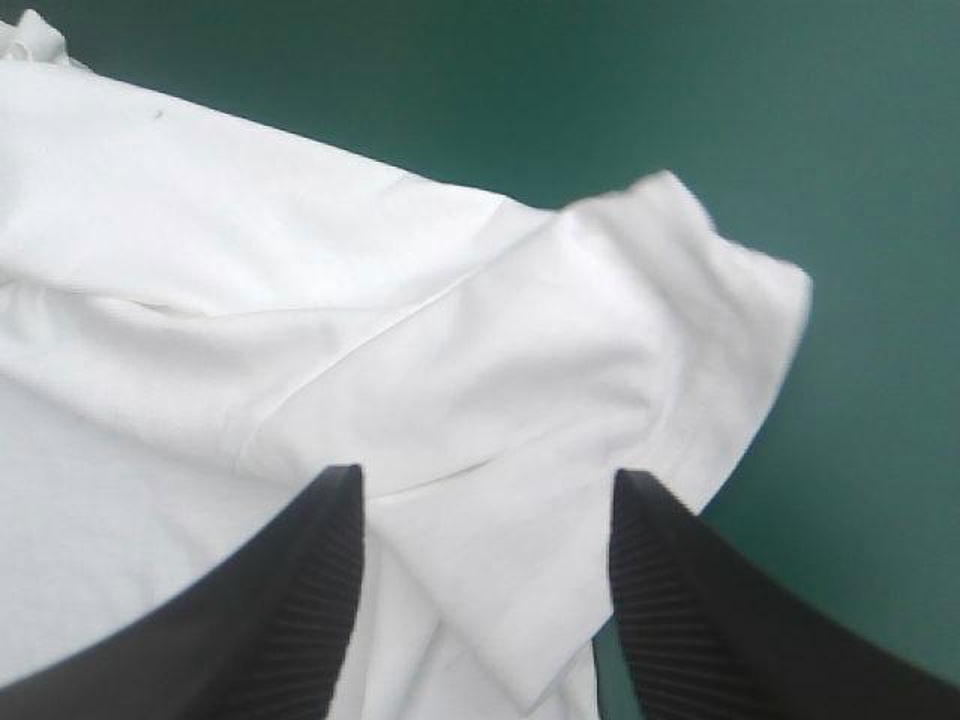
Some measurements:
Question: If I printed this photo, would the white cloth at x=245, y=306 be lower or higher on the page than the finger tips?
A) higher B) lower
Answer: A

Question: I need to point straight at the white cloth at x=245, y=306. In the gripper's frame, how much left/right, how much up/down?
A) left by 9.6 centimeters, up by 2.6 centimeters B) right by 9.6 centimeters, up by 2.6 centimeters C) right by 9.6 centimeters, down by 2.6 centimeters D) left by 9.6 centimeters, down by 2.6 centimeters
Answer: D

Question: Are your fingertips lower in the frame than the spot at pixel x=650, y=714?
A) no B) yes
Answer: A

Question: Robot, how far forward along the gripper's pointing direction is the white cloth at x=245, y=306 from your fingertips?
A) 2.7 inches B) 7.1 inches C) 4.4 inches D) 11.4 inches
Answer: B

